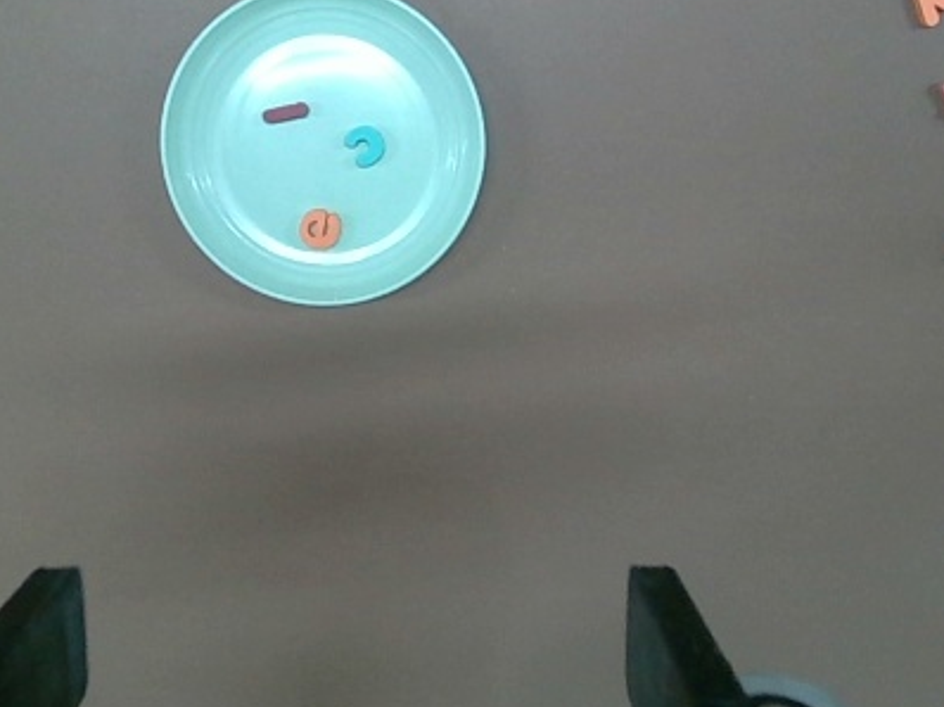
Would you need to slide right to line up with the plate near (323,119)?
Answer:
No
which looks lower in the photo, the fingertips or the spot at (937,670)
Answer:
In the photo, the spot at (937,670) appears lower than the fingertips.
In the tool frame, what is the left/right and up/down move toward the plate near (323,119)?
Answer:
Move the gripper 0.050 meters left and 0.100 meters up.
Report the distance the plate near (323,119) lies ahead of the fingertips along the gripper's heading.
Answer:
0.426 meters from the fingertips.
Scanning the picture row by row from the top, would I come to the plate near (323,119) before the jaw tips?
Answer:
Yes.
